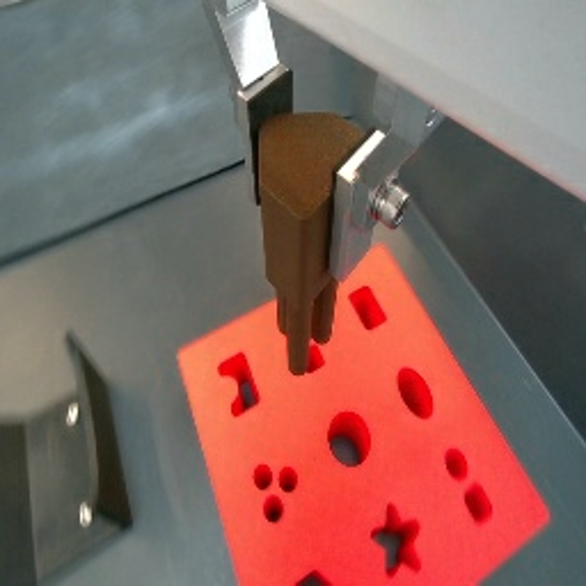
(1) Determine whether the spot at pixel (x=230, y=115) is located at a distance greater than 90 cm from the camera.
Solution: No
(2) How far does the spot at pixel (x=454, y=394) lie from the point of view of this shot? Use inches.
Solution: 12.3
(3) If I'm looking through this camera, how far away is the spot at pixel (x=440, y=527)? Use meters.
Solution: 0.266
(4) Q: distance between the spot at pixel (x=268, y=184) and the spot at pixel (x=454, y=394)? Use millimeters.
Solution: 262
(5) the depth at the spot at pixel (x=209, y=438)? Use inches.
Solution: 11.6
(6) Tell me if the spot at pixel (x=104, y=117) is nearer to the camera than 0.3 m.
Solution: No
